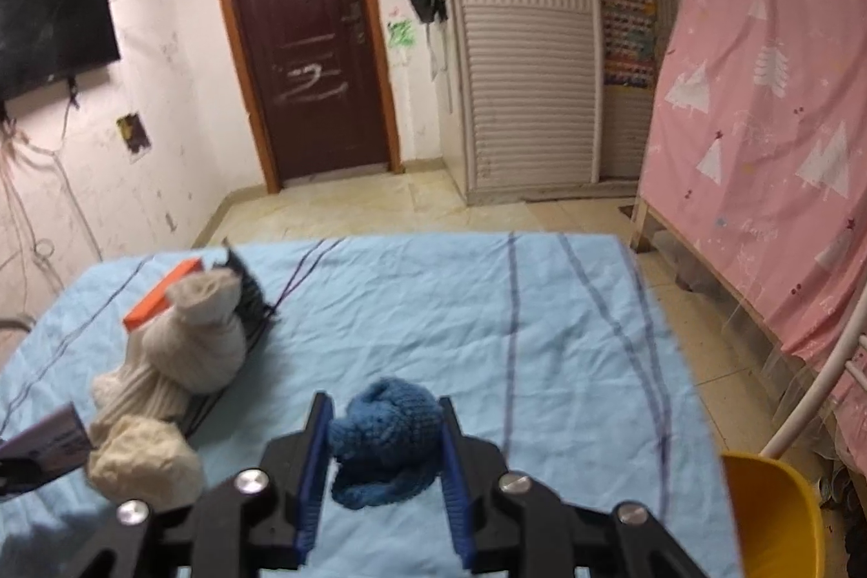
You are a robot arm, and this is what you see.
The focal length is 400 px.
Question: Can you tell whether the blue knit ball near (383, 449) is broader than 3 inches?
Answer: No.

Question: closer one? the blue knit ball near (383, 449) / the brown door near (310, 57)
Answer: The blue knit ball.

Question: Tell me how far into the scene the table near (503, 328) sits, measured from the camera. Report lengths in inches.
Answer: 9.3 inches.

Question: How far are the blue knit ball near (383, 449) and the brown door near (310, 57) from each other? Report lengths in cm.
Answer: 255.6 centimeters.

